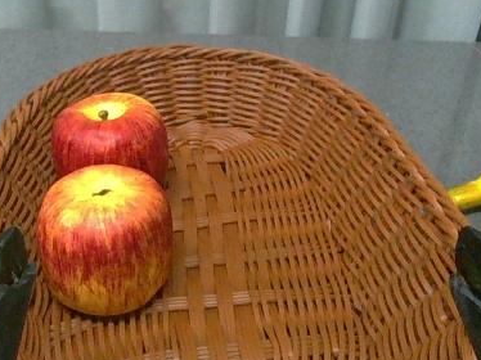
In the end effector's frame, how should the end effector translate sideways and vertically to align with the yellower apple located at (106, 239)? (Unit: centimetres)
Go 4.4 cm left and 8.6 cm down.
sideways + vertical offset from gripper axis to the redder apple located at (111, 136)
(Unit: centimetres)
Go 5.0 cm left and 7.9 cm down.
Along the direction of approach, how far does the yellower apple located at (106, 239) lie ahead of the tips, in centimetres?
Estimated 9.3 cm.
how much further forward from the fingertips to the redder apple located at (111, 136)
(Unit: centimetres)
Estimated 16.9 cm.
